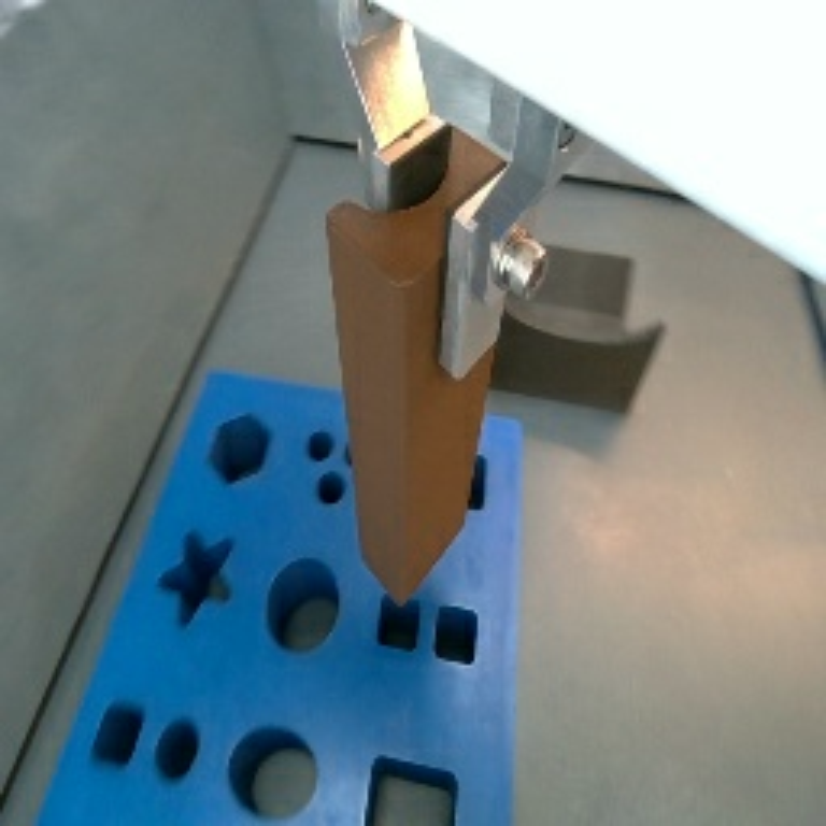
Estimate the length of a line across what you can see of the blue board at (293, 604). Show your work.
Real span: about 23.0 cm
Edges: (124, 599), (518, 612)
Span in pixels = sqrt((518 - 124)^2 + (612 - 599)^2) = 394 px
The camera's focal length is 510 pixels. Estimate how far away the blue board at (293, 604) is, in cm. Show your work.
Depth = focal length * real span / span in pixels = 510 * 23.0 / 394 = 29.8 cm
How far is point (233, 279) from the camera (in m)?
0.489
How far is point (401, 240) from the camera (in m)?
0.132
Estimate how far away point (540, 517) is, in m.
0.371
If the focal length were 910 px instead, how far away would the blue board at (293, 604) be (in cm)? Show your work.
Depth = focal length * real span / span in pixels = 910 * 23.0 / 394 = 53.1 cm
